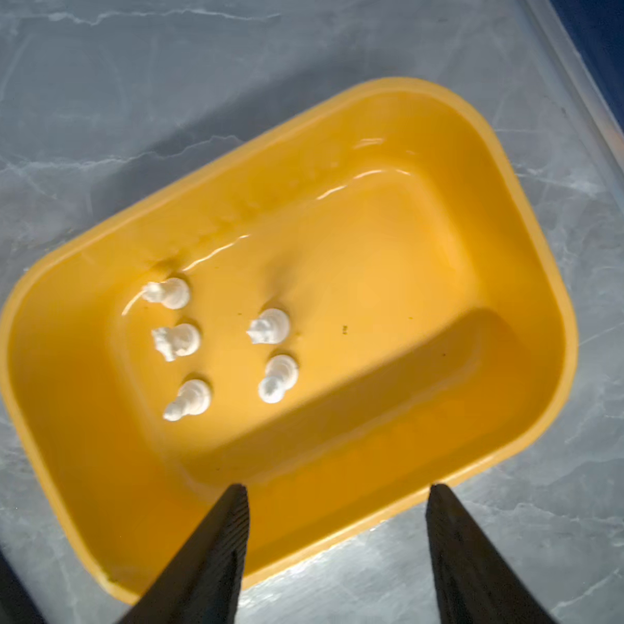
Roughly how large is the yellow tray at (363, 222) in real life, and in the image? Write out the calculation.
Actual size ≈ 24.3 cm
Opposite edges: (35, 471), (535, 220)
Size in pixels = sqrt((535 - 35)^2 + (471 - 220)^2) = 559 px
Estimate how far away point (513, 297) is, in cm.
18.1
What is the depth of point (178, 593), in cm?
6.1
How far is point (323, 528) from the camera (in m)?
0.160
